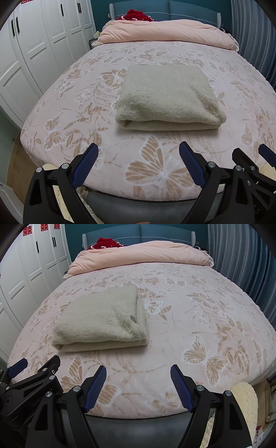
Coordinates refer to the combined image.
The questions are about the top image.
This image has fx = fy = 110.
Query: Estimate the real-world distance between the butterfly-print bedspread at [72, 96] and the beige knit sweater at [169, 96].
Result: My estimate is 33.7 centimeters.
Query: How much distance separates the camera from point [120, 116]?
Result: About 20.6 centimeters.
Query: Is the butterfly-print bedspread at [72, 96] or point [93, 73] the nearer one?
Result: Pretty sure it's the butterfly-print bedspread at [72, 96].
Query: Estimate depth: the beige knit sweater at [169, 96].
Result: Its depth is about 20.8 centimeters.
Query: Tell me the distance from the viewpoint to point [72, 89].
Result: Roughly 37.7 centimeters.
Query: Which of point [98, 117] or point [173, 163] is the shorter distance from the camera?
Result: That would be point [173, 163].
